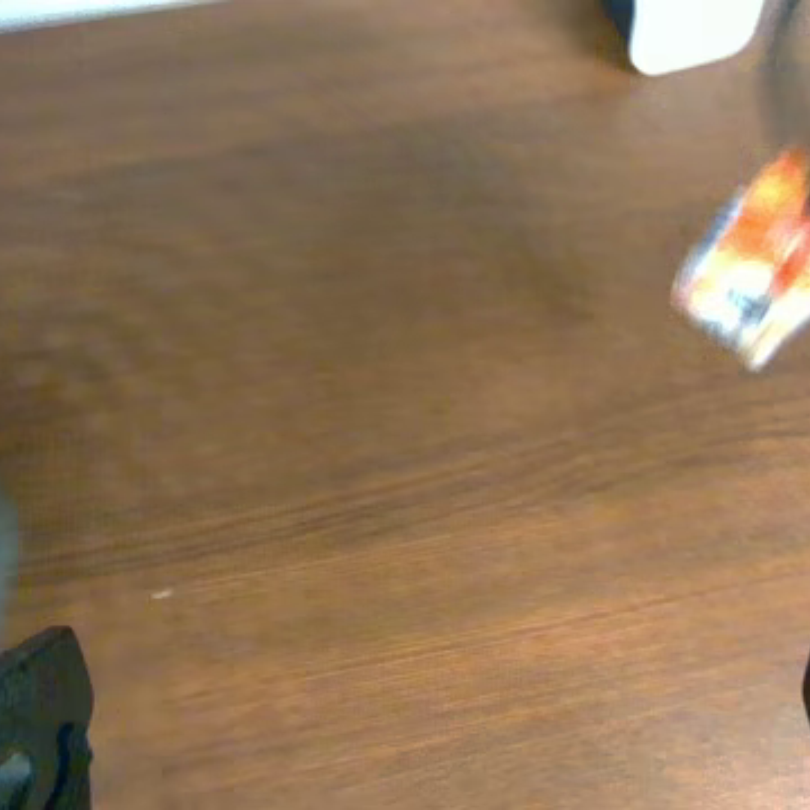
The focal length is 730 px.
**Question:** How much space is there between your fingertips and the orange packet near 777,257?
**Answer:** 25 cm

